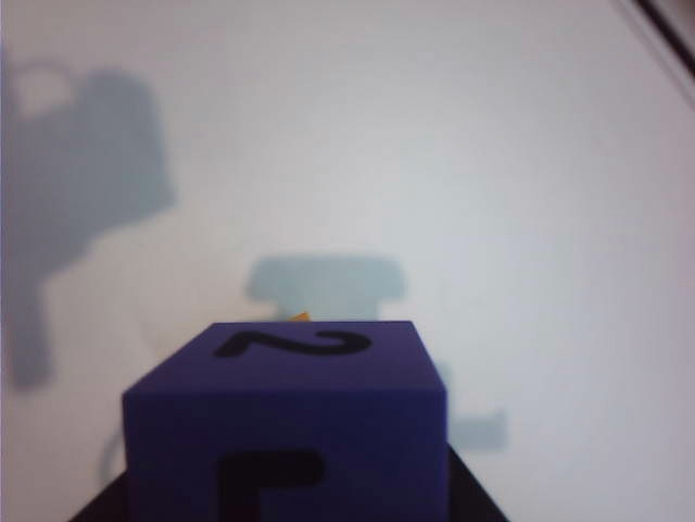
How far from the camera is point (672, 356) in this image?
314 millimetres

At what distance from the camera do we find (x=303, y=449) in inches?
3.27

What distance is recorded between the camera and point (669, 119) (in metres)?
0.355

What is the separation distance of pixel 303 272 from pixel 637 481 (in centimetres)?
23.3

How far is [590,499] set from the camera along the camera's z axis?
0.939 feet

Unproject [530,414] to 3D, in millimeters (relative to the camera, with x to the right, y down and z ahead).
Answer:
(104, 91, 292)

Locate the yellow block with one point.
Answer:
[300,317]

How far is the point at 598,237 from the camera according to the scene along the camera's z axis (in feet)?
1.065

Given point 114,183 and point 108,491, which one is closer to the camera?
point 108,491

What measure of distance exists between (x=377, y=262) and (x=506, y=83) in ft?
0.521

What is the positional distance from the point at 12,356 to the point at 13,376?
1.1cm

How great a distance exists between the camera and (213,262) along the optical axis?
28.5 cm

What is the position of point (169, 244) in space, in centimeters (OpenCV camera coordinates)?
(-10.5, -0.9, 28.3)

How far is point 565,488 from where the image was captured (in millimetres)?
285

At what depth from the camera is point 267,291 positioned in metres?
0.285

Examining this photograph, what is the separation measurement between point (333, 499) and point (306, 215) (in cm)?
22.7
